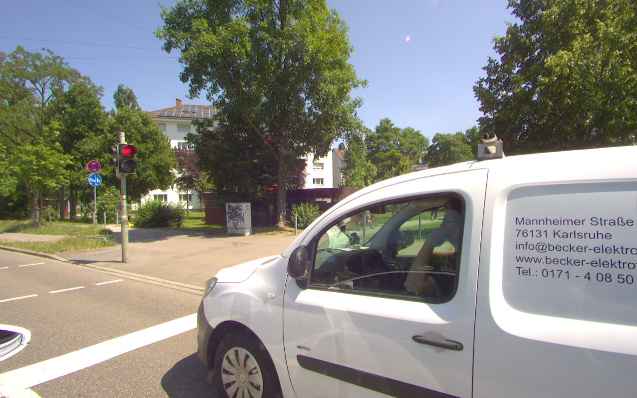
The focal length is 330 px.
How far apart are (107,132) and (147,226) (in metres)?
15.8

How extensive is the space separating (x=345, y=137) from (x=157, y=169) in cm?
2148

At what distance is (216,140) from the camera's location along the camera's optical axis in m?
16.8

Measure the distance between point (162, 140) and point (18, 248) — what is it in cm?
2075

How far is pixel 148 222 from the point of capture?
19.6 metres

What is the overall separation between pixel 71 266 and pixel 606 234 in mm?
10369

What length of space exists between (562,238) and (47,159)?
2360 centimetres

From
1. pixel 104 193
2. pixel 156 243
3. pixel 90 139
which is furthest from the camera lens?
pixel 90 139

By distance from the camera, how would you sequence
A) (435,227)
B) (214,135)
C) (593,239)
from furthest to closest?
(214,135) → (435,227) → (593,239)

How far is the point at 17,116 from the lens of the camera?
25181mm

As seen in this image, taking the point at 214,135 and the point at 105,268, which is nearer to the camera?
the point at 105,268

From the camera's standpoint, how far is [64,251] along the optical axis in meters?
10.2

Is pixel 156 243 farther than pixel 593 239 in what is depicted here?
Yes

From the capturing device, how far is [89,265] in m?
8.43

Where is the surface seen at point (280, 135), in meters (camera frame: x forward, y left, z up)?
(15.94, 1.87, 3.26)

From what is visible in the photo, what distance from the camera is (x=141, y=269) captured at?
7.80m

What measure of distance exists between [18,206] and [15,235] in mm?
23969

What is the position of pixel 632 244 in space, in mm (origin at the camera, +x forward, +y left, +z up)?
(1279, -1233, -147)

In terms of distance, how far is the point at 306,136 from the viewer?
15848 millimetres

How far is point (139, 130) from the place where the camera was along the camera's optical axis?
29.1 metres

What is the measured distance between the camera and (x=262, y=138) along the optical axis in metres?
15.8

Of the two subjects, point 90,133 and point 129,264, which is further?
point 90,133

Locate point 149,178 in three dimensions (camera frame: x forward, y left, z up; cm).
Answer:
(2849, 1478, 219)
